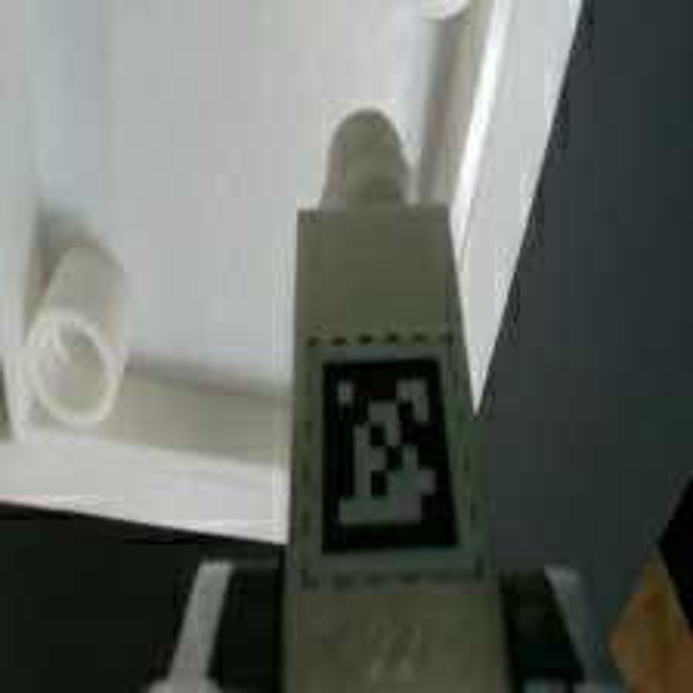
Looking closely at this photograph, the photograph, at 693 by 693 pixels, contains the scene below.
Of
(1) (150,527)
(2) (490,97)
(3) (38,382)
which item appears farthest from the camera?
(1) (150,527)

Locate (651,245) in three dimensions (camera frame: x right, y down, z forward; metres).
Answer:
(0.132, -0.024, 0.217)

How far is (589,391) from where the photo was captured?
9.60 inches

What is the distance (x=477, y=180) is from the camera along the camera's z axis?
16.9cm

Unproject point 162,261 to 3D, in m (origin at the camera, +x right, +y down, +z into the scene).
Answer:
(-0.077, -0.018, 0.201)

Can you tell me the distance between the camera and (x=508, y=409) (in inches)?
9.65

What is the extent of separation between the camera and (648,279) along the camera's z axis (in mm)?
223

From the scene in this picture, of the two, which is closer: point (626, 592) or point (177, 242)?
point (177, 242)

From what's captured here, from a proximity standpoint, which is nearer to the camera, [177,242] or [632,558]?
[177,242]

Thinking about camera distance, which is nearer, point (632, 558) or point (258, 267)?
point (258, 267)

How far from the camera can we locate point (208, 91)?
17.8 cm

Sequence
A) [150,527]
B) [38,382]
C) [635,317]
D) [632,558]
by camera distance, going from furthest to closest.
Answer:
[632,558] > [150,527] > [635,317] > [38,382]

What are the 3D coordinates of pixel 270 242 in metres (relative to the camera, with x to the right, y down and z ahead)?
(-0.033, -0.023, 0.201)

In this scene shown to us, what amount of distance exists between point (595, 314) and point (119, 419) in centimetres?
21.3

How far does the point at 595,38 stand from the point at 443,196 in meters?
0.065

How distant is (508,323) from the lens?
22.7 centimetres

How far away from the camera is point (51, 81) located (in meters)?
0.173

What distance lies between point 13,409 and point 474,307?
18.1 cm

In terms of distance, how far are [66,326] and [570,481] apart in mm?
245

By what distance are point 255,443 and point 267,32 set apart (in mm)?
97

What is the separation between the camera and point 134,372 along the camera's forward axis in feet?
0.713

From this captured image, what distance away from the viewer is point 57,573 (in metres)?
0.262
